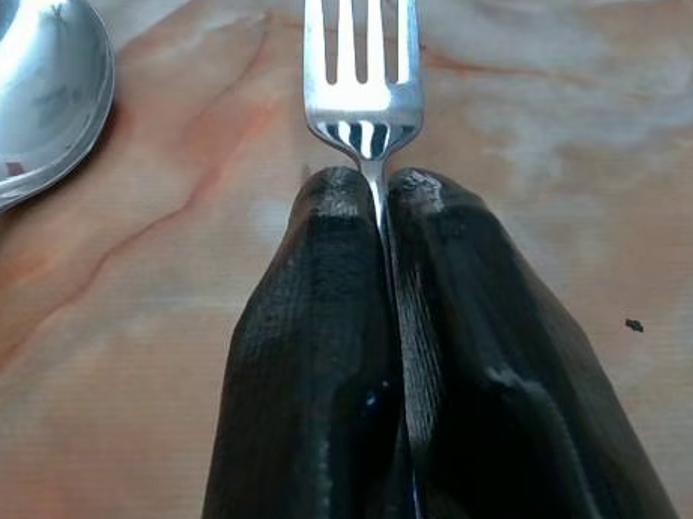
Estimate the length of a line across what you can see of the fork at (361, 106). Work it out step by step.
Real span ≈ 2.7 cm
Opposite edges: (305, 106), (423, 106)
Apparent span = 423 - 305 = 118 px
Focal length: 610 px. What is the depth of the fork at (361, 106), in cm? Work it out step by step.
Distance = focal length · real span / apparent span = 610 · 2.7 / 118 = 14.0 cm
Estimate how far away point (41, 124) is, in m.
0.133
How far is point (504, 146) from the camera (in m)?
0.140
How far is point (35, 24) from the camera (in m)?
0.138
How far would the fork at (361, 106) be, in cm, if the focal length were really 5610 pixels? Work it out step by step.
Distance = focal length · real span / apparent span = 5610 · 2.7 / 118 = 128.4 cm
